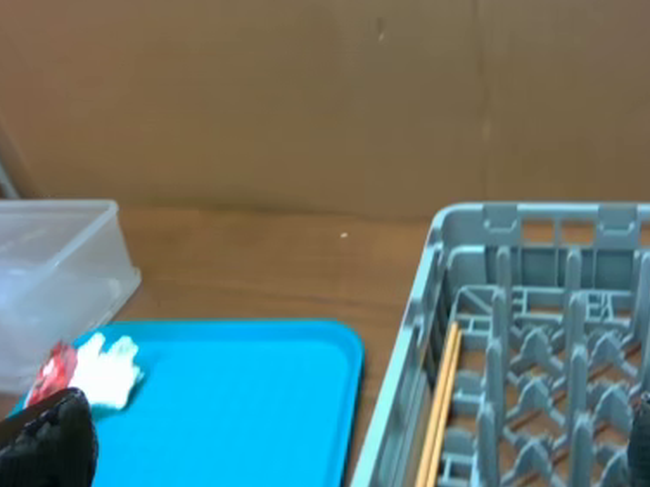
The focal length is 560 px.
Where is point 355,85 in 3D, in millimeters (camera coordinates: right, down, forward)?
(34, -176, 615)

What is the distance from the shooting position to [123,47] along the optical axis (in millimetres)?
702

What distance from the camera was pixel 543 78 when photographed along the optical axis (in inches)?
21.04

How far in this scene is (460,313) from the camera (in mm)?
510

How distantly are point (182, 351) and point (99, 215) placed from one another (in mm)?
186

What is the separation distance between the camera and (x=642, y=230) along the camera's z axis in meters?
0.457

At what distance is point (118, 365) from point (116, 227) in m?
0.169

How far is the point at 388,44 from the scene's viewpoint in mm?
573

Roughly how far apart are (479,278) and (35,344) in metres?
0.416

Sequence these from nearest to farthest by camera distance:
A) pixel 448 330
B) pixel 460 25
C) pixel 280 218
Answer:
1. pixel 448 330
2. pixel 460 25
3. pixel 280 218

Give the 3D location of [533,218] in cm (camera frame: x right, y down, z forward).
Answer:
(18.0, -2.2, 47.4)

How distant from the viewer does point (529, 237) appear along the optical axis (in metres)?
0.484

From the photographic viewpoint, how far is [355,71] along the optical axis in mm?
605

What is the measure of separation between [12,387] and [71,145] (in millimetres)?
405

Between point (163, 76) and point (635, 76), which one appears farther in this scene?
point (163, 76)

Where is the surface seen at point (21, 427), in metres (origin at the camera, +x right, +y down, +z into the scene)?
(-0.042, 0.025, 0.081)

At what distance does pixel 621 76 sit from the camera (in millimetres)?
507

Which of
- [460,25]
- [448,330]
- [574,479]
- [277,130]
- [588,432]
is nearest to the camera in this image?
[588,432]

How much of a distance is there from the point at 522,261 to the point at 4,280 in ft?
2.016

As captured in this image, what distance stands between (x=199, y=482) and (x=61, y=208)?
35.4 cm

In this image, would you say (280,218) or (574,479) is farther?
(280,218)

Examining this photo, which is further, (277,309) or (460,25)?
(277,309)

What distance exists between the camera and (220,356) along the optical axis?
53.9 centimetres
